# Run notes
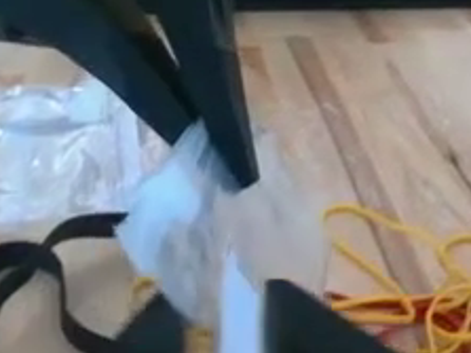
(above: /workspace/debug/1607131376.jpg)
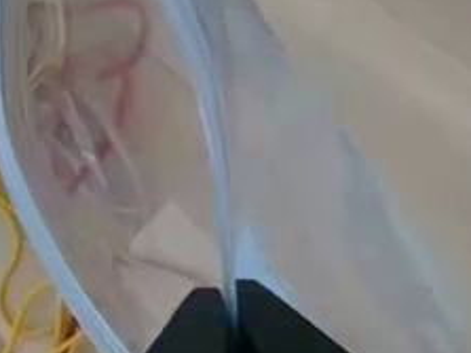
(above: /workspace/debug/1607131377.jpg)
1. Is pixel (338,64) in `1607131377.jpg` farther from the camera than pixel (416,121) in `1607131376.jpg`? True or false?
False
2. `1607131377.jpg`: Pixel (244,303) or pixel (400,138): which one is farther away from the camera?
Pixel (400,138)
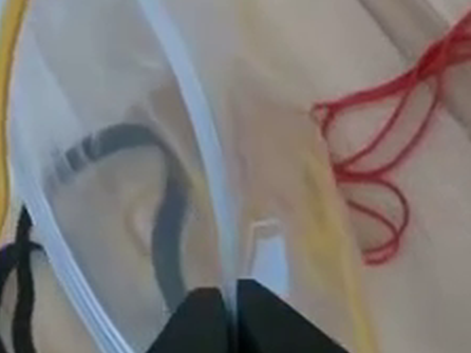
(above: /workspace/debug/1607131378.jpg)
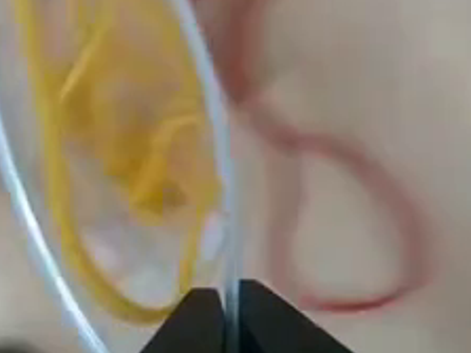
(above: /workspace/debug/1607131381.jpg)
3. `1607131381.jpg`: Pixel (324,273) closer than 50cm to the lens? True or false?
True
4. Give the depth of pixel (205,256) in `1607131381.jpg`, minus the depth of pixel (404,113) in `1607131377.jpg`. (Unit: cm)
-3.6cm
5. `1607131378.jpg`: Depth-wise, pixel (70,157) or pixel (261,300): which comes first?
Pixel (261,300)
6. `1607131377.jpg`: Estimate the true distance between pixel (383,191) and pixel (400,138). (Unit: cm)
1.9cm
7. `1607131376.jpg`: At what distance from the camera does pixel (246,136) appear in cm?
18.0cm
